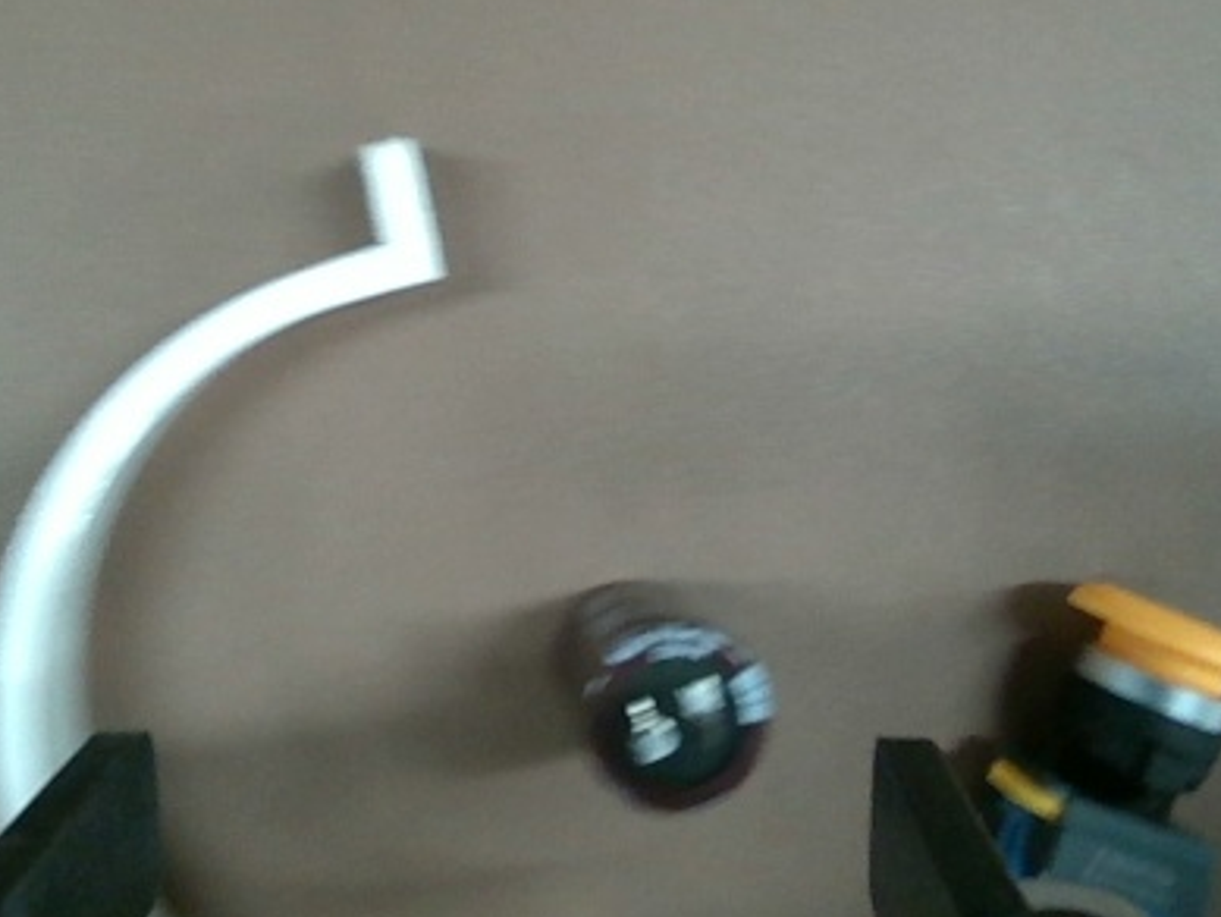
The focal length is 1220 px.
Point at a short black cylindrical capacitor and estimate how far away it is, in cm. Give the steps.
Location: (676, 695)
Opposite edges: (606, 767), (707, 623)
Size in pixels = sqrt((707 - 606)**2 + (767 - 623)**2) = 176 px
True size ~ 2.7 cm
Depth = focal length * true size / size in pixels = 1220 * 2.7 / 176 = 18.7 cm
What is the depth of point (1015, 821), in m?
0.22
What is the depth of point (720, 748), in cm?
18.9
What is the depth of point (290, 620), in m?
0.23
